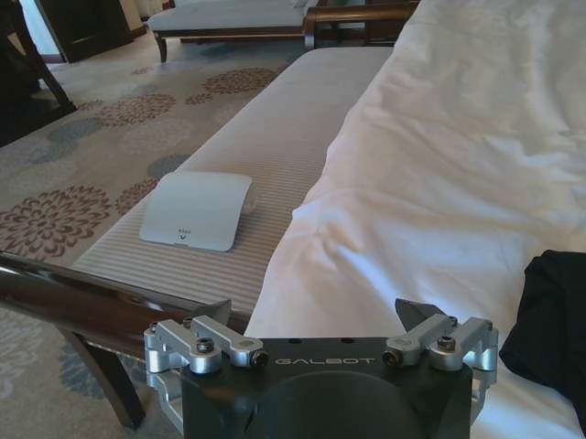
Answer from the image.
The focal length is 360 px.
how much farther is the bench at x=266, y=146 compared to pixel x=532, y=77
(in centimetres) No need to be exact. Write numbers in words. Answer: twenty-nine centimetres
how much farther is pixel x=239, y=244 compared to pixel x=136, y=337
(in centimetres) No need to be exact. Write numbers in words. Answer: twenty-six centimetres
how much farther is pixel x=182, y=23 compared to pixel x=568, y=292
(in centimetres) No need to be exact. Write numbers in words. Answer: two hundred seventy-four centimetres
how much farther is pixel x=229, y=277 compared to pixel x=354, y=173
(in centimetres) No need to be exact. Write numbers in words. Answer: eighteen centimetres
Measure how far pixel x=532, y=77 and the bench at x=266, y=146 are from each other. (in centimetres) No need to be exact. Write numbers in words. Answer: fifty-six centimetres
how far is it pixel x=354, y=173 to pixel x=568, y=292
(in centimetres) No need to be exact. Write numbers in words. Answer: twenty-one centimetres
